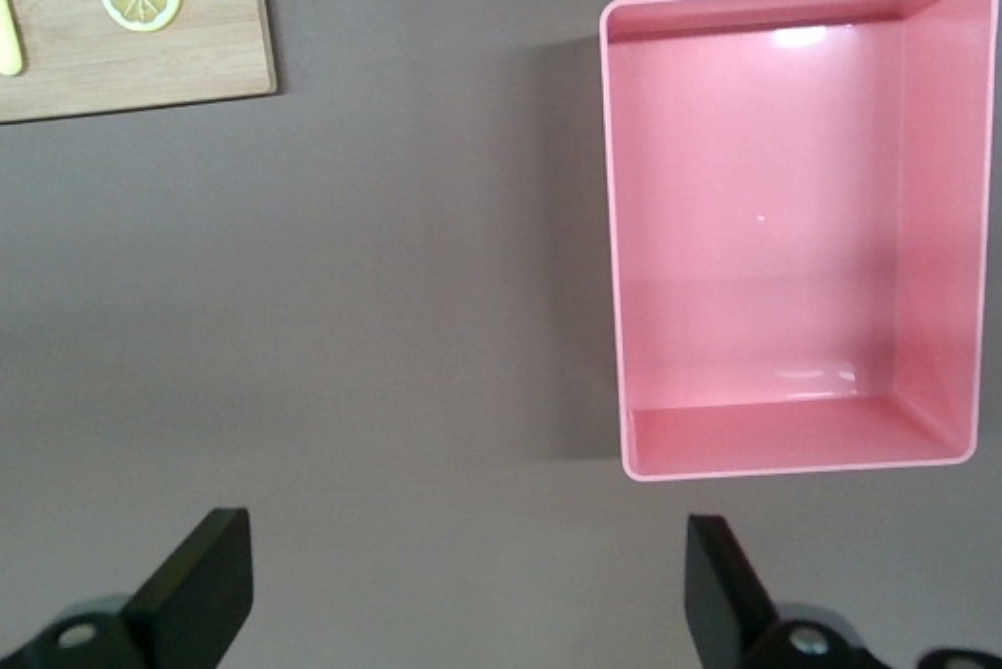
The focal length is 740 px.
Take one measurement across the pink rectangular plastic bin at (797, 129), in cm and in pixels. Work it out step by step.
Real span ≈ 25.4 cm
Opposite edges: (611, 236), (986, 217)
Span in pixels = √((986 - 611)² + (236 - 217)²) = 375 px
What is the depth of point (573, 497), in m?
0.627
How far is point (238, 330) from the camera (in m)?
0.607
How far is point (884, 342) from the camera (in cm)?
59.1
